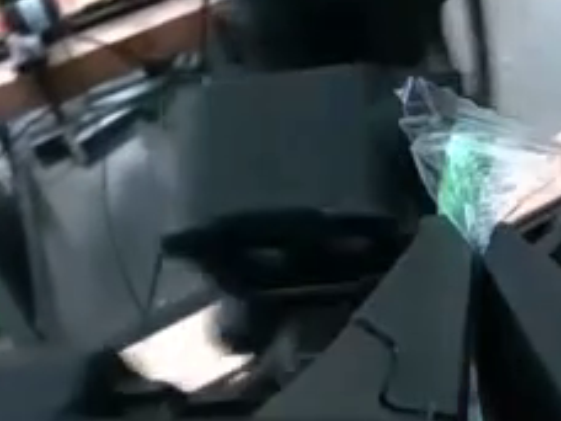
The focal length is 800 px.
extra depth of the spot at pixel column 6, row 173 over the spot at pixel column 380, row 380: 8.3 ft
